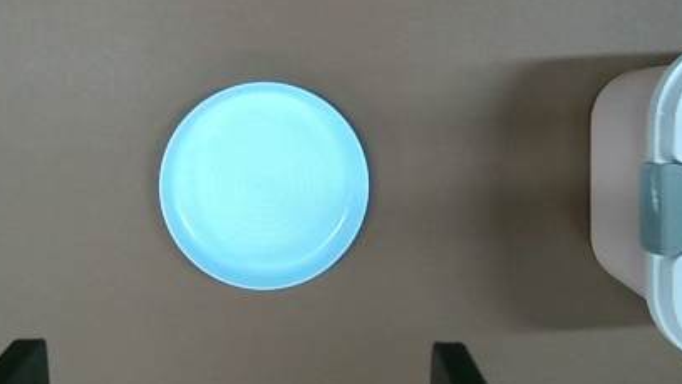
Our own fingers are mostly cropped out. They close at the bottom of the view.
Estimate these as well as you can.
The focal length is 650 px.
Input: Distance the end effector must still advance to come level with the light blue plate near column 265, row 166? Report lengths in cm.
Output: 42
